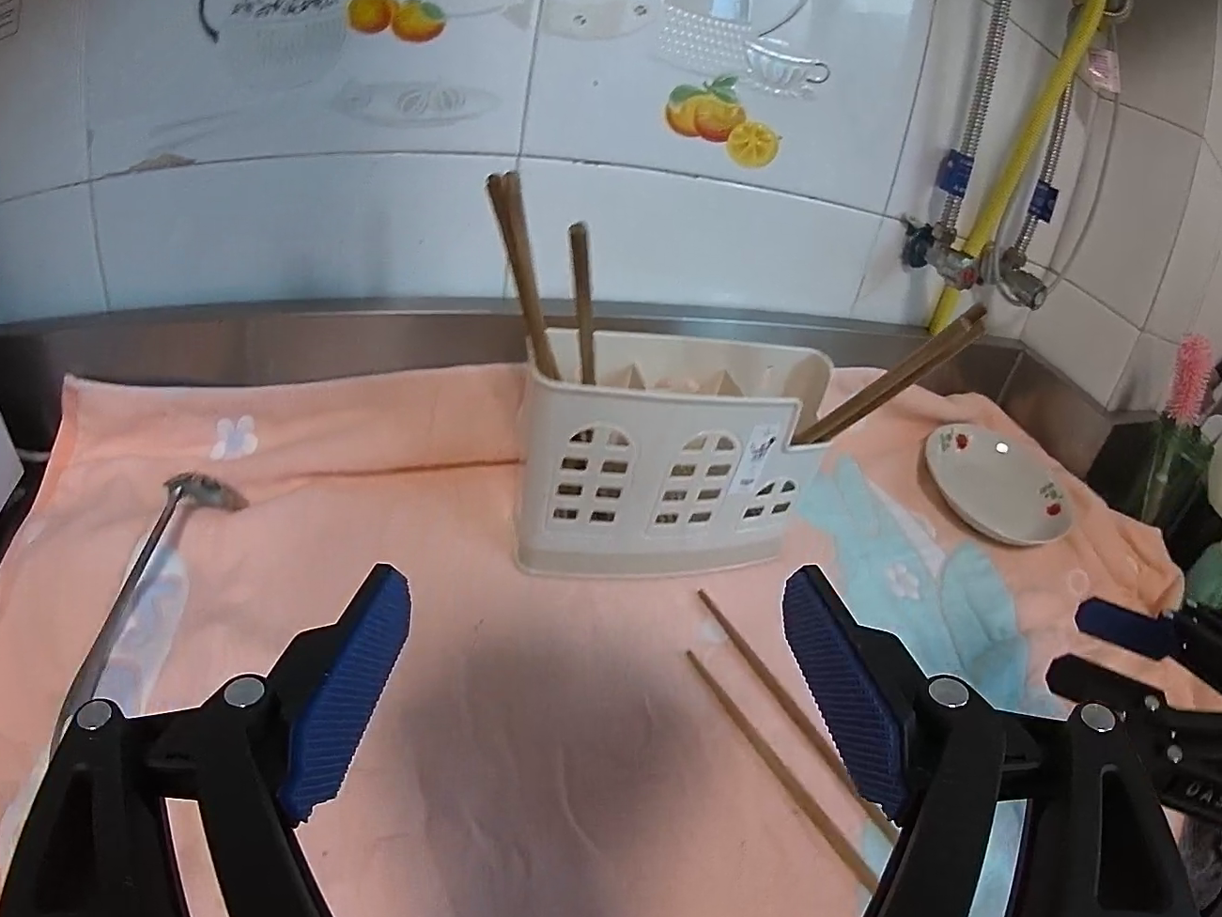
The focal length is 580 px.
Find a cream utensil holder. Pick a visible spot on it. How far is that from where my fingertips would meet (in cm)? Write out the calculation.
Where the fingertips would meet: at (596, 571), depth ~ 13.1 cm
Cream utensil holder: at (667, 472), depth ~ 32.2 cm
Forward = object depth - fingertip depth = 32.2 - 13.1 = 19.1 cm
Right of the fingertips ~ 4.0 cm
Down from the fingertips ~ -0.6 cm
Total distance = sqrt(forward**2 + right**2 + down**2) = sqrt(19.1**2 + 4.0**2 + (-0.6)**2) = 19.5 cm
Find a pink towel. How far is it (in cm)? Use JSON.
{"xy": [441, 660], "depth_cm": 29.4}
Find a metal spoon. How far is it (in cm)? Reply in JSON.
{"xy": [131, 579], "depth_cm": 25.4}
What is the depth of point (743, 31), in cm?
34.2
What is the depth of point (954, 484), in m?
0.499
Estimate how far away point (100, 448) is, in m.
0.336
